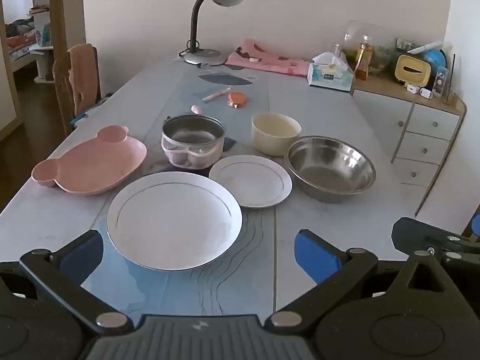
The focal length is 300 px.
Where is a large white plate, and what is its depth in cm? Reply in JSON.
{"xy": [173, 220], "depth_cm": 46.6}
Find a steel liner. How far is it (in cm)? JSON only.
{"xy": [193, 145], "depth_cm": 53.7}
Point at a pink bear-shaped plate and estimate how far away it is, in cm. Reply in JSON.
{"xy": [91, 163], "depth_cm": 59.1}
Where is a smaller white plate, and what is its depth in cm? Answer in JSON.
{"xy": [250, 181], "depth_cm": 57.4}
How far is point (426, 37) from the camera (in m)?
1.077
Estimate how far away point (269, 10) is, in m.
1.223
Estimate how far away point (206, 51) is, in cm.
123.5
